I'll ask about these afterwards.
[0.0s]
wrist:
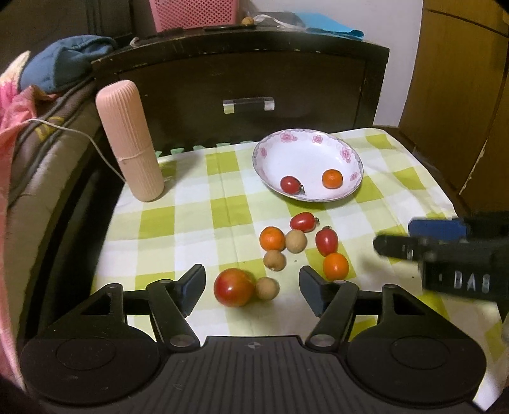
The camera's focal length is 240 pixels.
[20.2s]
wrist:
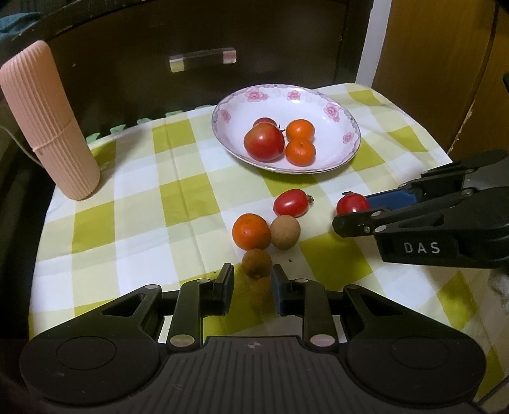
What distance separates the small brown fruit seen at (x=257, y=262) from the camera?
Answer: approx. 19 cm
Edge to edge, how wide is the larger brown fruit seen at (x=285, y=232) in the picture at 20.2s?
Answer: approx. 3 cm
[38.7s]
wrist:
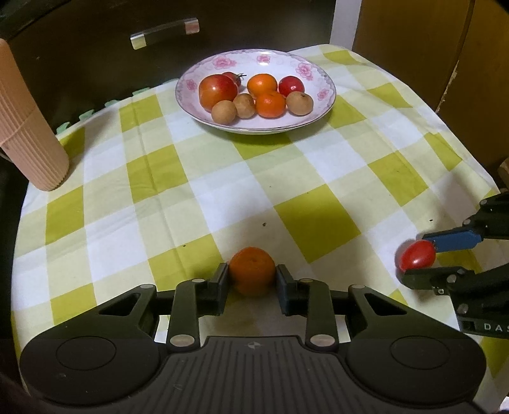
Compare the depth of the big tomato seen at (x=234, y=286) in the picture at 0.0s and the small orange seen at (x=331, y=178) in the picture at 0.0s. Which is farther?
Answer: the small orange
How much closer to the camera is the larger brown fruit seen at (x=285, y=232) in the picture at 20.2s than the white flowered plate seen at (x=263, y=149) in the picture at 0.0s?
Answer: 20 cm
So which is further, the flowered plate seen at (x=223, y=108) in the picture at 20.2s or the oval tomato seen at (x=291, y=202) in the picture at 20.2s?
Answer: the flowered plate
